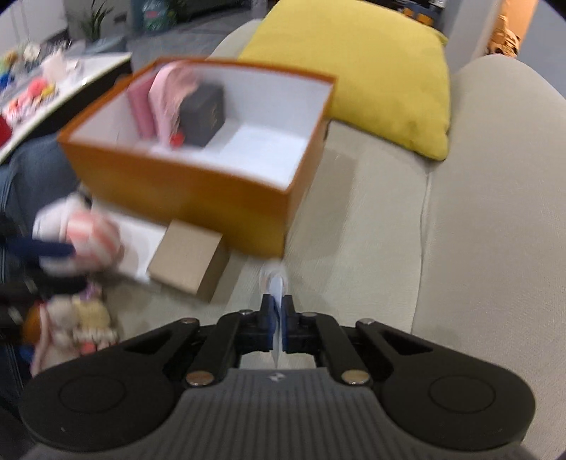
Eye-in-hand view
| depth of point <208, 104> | 33.0 cm |
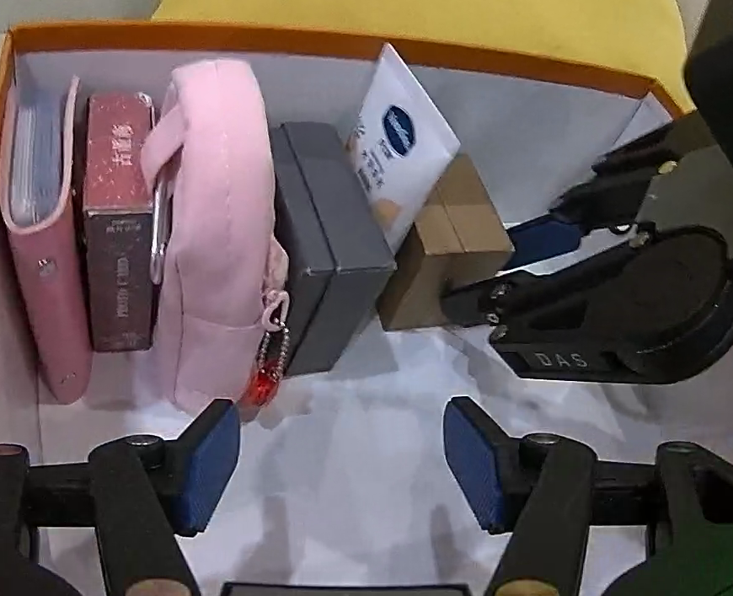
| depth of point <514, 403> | 29.4 cm |
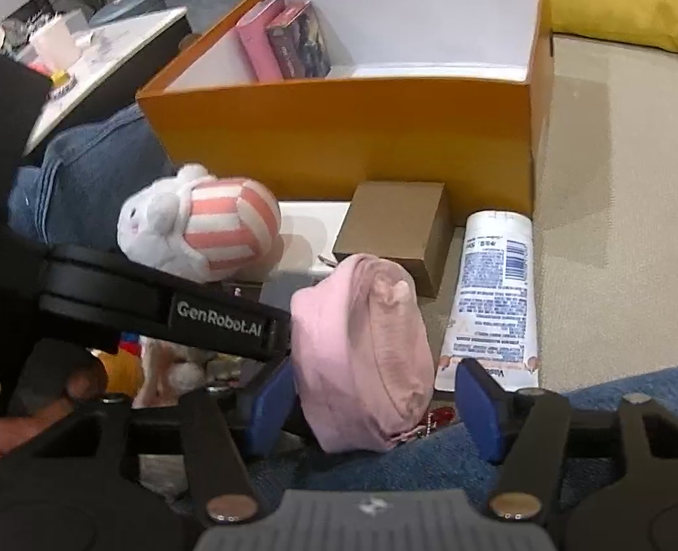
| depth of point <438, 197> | 28.6 cm |
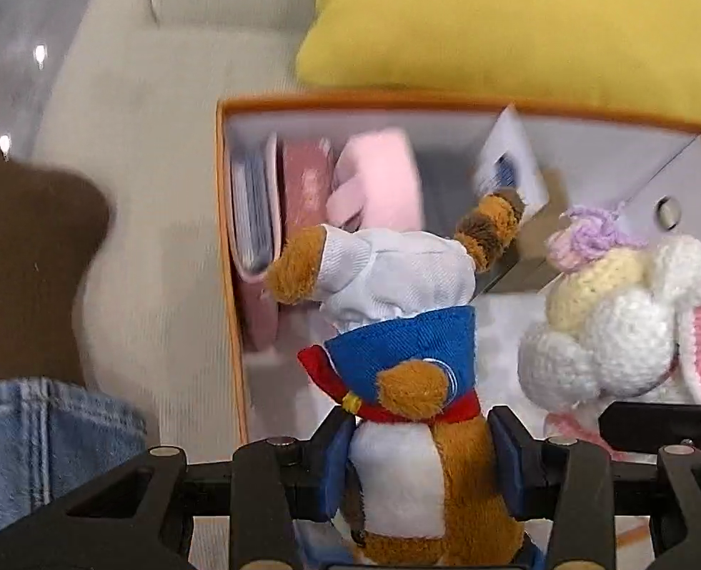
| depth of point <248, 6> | 44.4 cm |
